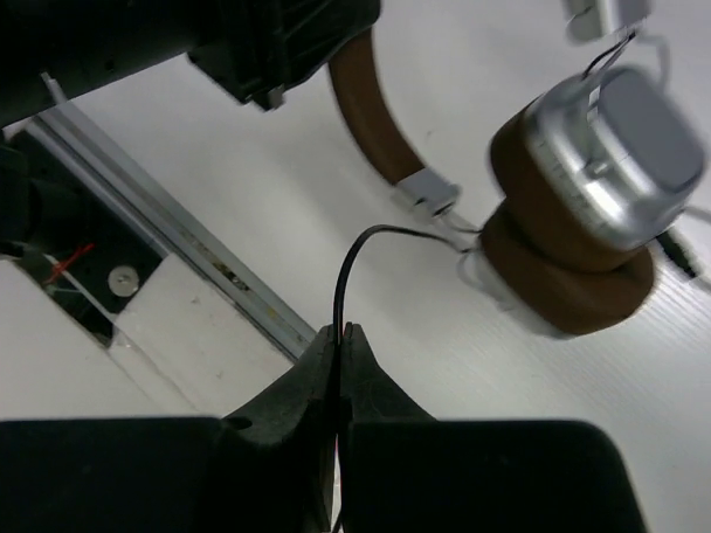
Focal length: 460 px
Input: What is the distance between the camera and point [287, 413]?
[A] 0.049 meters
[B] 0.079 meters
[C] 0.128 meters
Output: [B] 0.079 meters
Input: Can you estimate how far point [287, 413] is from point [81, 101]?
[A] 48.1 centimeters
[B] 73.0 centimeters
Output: [A] 48.1 centimeters
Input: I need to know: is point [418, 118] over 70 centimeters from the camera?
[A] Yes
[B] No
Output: [B] No
